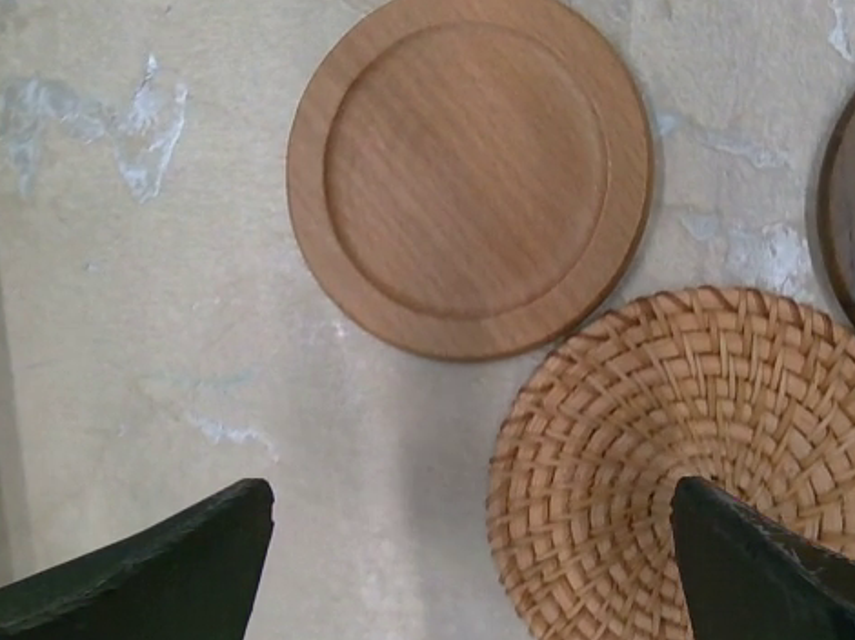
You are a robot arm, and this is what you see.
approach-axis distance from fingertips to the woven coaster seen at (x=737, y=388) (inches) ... 1
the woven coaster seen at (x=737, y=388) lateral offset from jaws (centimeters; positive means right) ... 6
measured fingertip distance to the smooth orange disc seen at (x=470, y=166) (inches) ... 3
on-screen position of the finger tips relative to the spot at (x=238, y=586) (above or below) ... above
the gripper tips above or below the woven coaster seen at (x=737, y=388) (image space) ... below
